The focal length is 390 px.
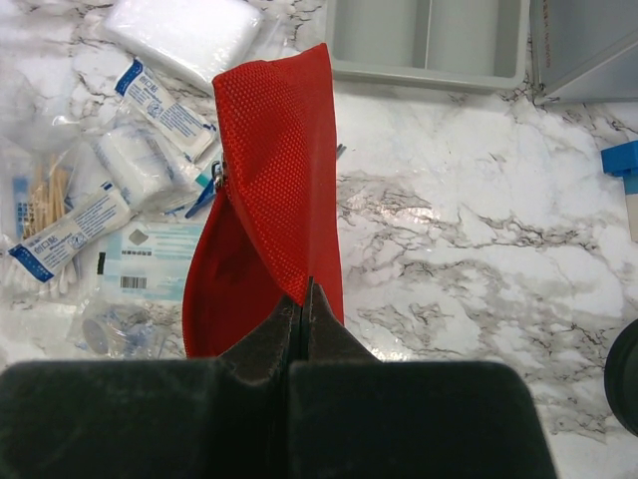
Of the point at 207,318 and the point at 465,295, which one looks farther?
the point at 465,295

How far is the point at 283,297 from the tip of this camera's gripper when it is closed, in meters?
0.02

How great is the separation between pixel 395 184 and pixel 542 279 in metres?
0.14

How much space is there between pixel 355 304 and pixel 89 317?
0.20 meters

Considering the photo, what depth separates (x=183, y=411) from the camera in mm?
32

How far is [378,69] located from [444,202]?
11.2cm

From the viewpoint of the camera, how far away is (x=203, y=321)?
168mm

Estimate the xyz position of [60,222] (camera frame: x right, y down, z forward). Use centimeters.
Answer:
(-18.3, -1.4, 27.1)

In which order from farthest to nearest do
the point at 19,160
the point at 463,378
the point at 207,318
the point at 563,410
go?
the point at 563,410 → the point at 19,160 → the point at 207,318 → the point at 463,378

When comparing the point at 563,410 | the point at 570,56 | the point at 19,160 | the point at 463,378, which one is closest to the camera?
the point at 463,378

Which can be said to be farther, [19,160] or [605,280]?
[605,280]

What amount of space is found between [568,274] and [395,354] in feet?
0.51

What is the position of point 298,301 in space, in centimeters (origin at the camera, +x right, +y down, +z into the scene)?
(-0.7, 1.9, 12.1)

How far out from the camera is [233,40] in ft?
0.91

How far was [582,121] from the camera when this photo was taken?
1.030ft

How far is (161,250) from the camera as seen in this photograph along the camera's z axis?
0.975 ft

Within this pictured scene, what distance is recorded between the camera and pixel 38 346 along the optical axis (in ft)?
0.97

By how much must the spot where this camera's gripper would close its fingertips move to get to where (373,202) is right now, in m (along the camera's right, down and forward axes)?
(0.046, -0.050, 0.157)

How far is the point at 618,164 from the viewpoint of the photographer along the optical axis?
0.30 meters

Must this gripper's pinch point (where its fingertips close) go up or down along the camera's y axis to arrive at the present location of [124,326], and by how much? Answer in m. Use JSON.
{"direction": "down", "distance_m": 0.045}

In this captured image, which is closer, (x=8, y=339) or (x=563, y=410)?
(x=8, y=339)

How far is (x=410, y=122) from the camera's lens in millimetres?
307

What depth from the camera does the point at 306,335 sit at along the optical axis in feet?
0.31

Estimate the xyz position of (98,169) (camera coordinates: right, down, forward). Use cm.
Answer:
(-17.1, -5.5, 29.6)

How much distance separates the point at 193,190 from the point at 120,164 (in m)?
0.05

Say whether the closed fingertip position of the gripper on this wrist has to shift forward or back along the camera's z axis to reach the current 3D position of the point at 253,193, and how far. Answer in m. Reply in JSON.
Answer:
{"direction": "back", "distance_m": 0.044}

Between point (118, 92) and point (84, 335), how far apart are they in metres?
0.19
